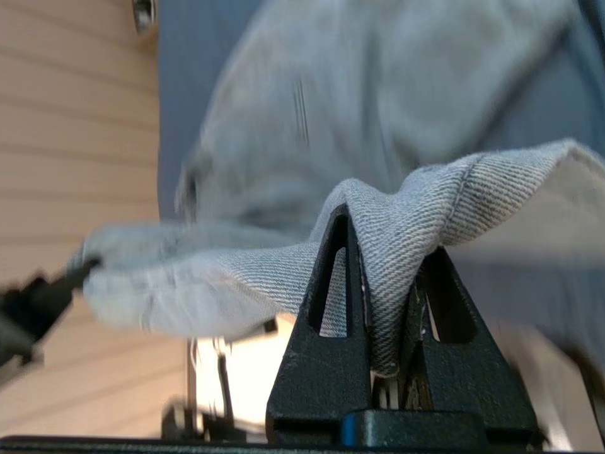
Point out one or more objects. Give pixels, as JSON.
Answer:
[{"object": "leg hem", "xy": [440, 195]}]

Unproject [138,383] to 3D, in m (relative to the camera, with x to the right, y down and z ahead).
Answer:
(-0.591, 0.566, 1.516)

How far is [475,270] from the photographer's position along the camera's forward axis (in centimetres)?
34.8

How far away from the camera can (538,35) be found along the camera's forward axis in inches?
12.14

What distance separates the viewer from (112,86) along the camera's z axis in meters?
1.27

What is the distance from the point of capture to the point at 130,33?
51.03 inches

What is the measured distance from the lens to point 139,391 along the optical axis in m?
1.53

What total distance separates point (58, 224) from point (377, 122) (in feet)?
3.65

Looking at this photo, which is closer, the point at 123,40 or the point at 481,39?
the point at 481,39

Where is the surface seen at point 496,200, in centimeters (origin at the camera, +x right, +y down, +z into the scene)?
(5.8, -0.8, 11.5)

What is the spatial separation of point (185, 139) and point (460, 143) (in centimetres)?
44.4

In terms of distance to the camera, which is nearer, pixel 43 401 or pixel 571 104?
pixel 571 104

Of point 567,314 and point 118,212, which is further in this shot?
point 118,212

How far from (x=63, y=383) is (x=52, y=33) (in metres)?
1.00

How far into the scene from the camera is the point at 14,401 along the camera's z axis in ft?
3.87

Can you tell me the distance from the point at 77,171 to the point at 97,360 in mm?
609

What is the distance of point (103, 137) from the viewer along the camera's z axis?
1271 millimetres

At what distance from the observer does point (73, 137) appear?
1207mm
